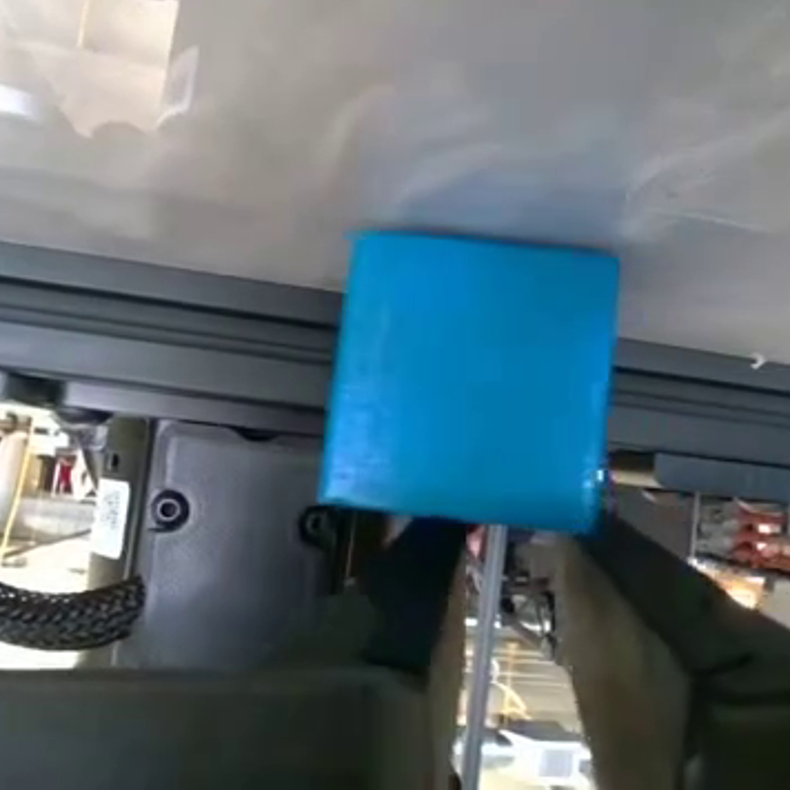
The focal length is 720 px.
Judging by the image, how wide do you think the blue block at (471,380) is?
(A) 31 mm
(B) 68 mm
(A) 31 mm
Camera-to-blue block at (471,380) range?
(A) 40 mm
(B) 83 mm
(B) 83 mm
